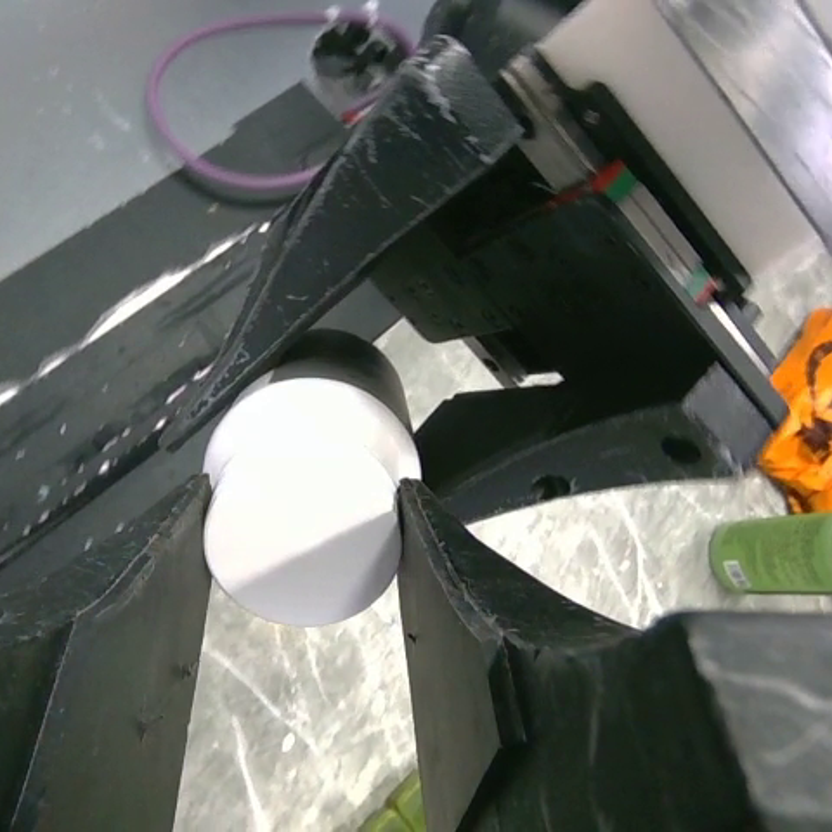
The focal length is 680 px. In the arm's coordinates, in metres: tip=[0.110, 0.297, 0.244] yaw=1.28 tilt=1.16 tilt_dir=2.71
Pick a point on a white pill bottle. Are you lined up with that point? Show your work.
White pill bottle: pixel (309, 458)
Going straight down, the gripper lands at: (304, 496)
Error right in the picture: about -0.005 m
Error up in the picture: about 0.004 m
Picture right, in the arm's axes = (cos(yaw), sin(yaw)) = (cos(1.28), sin(1.28)) = (0.287, 0.958)
Picture up, in the arm's axes = (-sin(yaw), cos(yaw)) = (-0.958, 0.287)
Move = error right * picture right + error up * picture up = -0.005 * (0.287, 0.958) + 0.004 * (-0.958, 0.287) = (-0.005, -0.004) m
Goal = tip + move = (0.110, 0.297) + (-0.005, -0.004) = (0.105, 0.293) m
Distance to move = sqrt((-0.005)^2 + (-0.004)^2) = 0.006 m
Lined up (within 0.02 m)? 0.006 < 0.02, so yes
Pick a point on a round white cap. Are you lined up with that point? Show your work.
Round white cap: pixel (302, 529)
Going straight down, the gripper lands at: (304, 496)
Error right in the picture: about -0.005 m
Error up in the picture: about -0.009 m
Picture right, in the arm's axes = (cos(yaw), sin(yaw)) = (cos(1.28), sin(1.28)) = (0.287, 0.958)
Picture up, in the arm's axes = (-sin(yaw), cos(yaw)) = (-0.958, 0.287)
Move = error right * picture right + error up * picture up = -0.005 * (0.287, 0.958) + (-0.009) * (-0.958, 0.287) = (0.007, -0.007) m
Goal = tip + move = (0.110, 0.297) + (0.007, -0.007) = (0.117, 0.290) m
Distance to move = sqrt(0.007^2 + (-0.007)^2) = 0.010 m
Lined up (within 0.02 m)? 0.010 < 0.02, so yes
